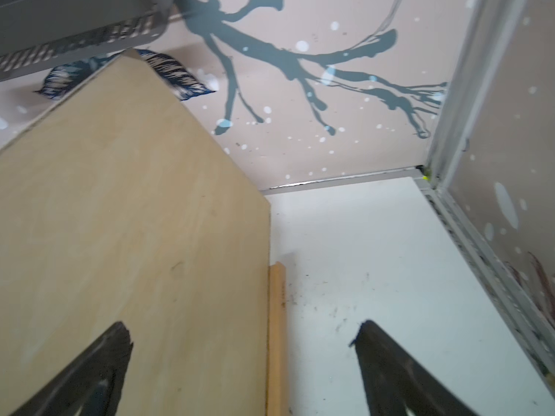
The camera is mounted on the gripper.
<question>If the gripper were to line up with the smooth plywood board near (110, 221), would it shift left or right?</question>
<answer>Hmm, left.</answer>
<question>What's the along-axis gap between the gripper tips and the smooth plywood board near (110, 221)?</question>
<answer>Something like 9.9 centimeters.</answer>
